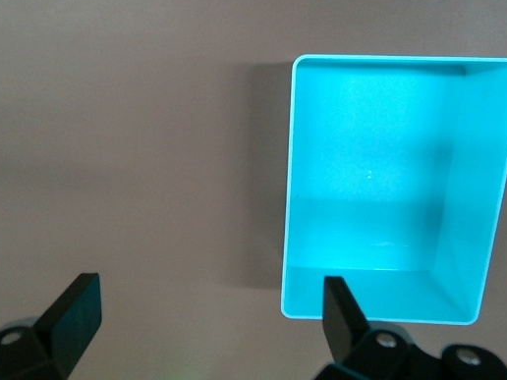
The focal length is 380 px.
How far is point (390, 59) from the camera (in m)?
0.423
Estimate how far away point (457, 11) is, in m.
0.473
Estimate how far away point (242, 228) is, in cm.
55.6
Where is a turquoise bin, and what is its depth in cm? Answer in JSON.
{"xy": [400, 148], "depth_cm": 50.8}
